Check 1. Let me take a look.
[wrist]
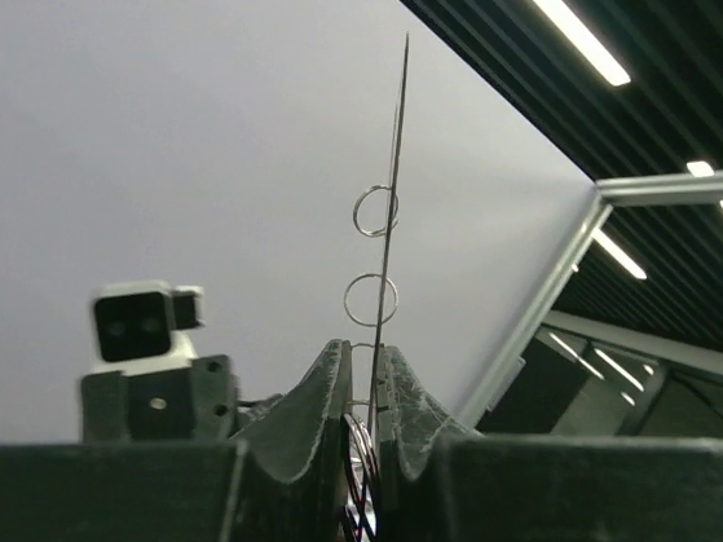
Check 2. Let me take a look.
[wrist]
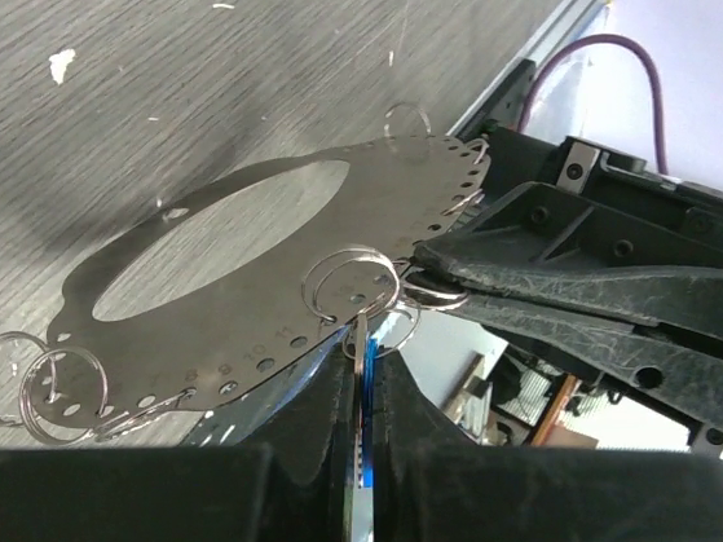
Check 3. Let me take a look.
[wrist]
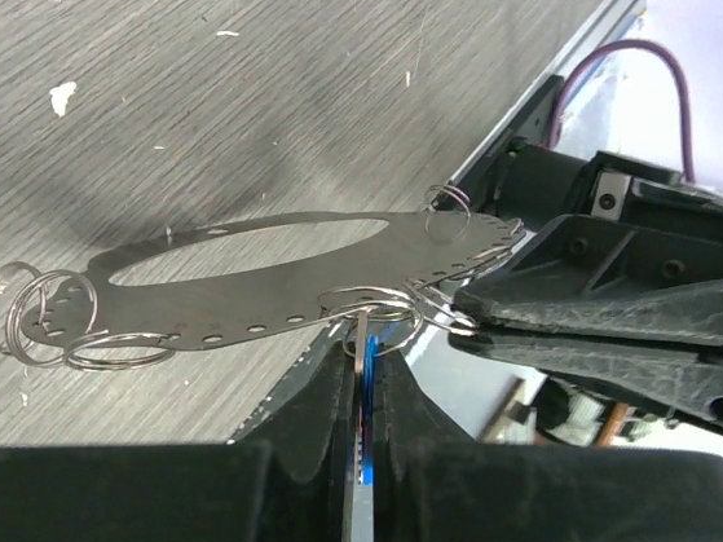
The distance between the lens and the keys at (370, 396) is 0.10 meters.
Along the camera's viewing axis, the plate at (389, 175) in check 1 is 0.80 meters out.
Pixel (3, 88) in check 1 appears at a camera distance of 0.64 meters.
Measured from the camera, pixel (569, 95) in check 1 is 2.65 meters away.
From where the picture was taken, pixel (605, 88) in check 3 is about 0.57 meters away.
